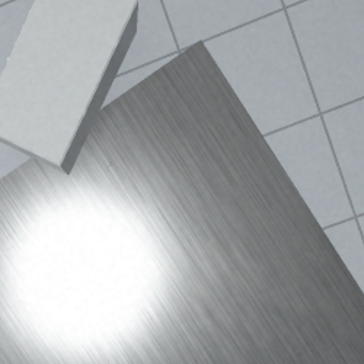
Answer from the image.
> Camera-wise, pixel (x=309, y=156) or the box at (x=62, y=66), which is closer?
The box at (x=62, y=66) is closer to the camera.
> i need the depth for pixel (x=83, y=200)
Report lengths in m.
Somewhere near 0.200m.
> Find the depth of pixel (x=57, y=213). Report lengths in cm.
It's roughly 19.8cm from the lens.
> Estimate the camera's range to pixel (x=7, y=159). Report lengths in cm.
Somewhere near 19.9cm.
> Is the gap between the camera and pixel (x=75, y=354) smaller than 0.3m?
yes
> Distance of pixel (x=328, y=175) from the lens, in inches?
Pixel (x=328, y=175) sits about 8.7in away.
